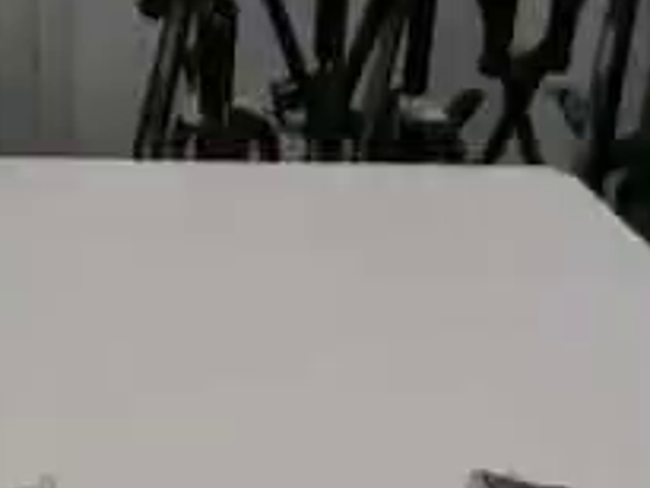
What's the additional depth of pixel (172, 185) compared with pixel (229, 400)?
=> 23.9 cm
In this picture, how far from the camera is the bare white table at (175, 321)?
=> 51.4 cm
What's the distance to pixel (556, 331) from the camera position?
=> 53.6 cm
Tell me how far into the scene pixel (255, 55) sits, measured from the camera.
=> 157.3 cm
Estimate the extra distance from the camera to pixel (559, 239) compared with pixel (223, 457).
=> 24.1 cm
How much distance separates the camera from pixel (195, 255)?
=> 58.9 cm
